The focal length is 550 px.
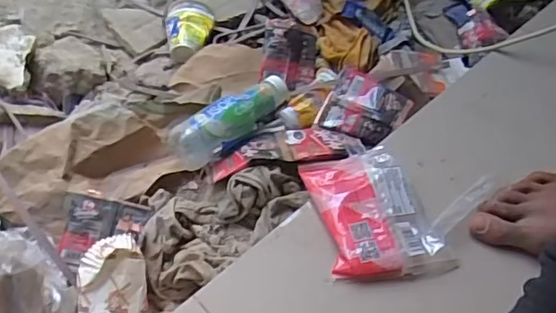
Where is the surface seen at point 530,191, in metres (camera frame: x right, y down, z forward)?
(0.281, 0.039, 0.618)

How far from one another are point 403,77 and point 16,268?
524 millimetres

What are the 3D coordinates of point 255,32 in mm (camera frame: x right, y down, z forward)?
(-33, -187, 834)

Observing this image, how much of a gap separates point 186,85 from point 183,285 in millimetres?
273

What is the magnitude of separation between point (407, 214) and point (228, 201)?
0.679ft

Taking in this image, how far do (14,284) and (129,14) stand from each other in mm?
457

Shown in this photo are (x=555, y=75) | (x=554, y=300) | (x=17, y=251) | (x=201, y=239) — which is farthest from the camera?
(x=555, y=75)

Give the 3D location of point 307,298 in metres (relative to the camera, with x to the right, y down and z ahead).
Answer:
(0.030, 0.145, 0.569)

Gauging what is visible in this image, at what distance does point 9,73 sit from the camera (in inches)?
28.45

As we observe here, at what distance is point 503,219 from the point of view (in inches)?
23.49

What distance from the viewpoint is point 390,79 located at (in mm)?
749

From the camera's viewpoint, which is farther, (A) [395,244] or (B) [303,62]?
(B) [303,62]

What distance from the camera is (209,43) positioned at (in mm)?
826

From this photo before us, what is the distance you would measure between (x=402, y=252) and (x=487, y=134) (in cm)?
21.3

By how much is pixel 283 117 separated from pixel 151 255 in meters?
0.26

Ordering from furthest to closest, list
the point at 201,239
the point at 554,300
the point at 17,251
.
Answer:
1. the point at 201,239
2. the point at 17,251
3. the point at 554,300

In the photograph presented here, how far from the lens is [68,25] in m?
0.82

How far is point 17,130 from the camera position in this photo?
2.348ft

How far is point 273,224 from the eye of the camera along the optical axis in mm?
659

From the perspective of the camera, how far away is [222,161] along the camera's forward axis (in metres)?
0.71

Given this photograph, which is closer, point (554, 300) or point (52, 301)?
point (554, 300)

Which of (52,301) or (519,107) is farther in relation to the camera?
(519,107)

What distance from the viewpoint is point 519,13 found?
0.94m
